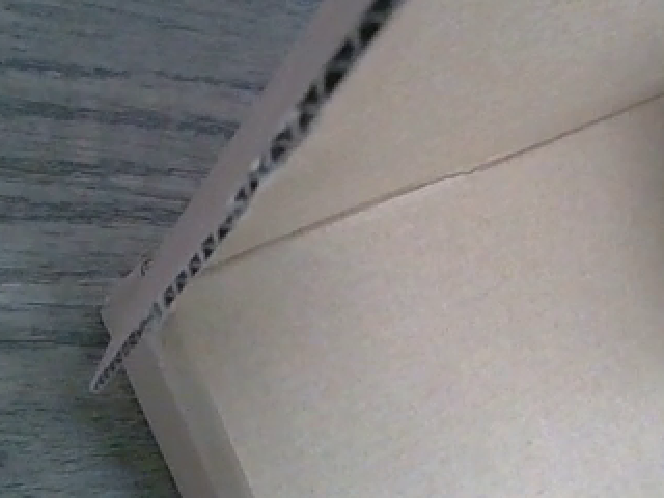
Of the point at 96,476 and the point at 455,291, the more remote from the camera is the point at 455,291.
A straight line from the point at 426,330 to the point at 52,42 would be 10 centimeters long.
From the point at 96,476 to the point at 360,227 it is 7 centimeters.
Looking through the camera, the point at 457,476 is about 18 centimeters away.
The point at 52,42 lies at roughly 16 centimeters from the camera.
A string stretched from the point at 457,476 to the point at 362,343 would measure 4 centimeters.
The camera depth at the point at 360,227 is 18 centimeters.
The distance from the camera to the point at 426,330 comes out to 18 centimeters.
